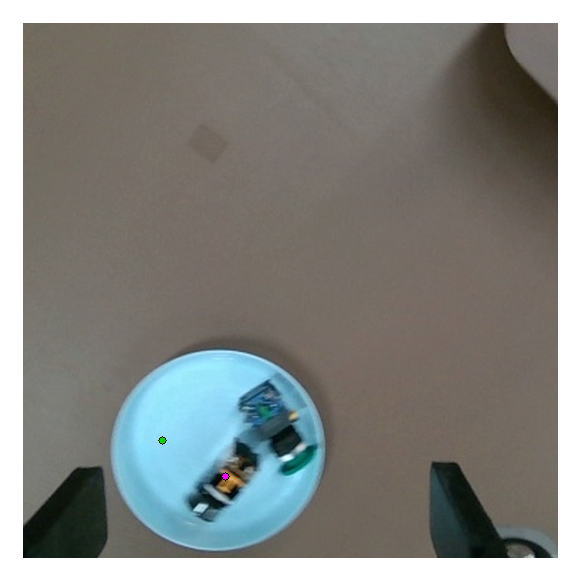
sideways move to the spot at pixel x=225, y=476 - left 6.0 cm
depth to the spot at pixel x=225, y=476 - 47.5 cm
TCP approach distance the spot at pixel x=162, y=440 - 32.4 cm
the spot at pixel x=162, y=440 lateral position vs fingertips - left 12.0 cm
